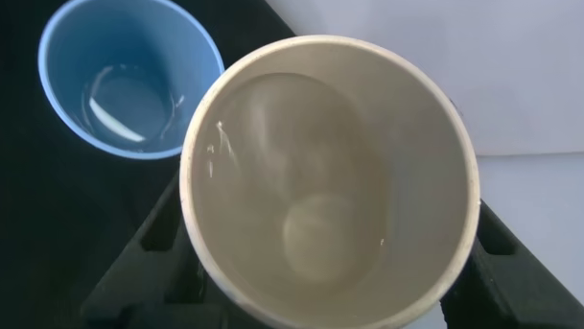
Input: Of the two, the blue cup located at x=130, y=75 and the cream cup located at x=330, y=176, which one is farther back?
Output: The blue cup
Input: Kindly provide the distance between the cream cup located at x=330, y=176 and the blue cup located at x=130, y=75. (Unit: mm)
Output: 182 mm
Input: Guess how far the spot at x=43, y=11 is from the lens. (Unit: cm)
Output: 20.9 cm
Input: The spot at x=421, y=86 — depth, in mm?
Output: 86 mm
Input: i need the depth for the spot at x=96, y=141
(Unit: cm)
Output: 13.5 cm
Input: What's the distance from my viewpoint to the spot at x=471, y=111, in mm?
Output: 324 mm
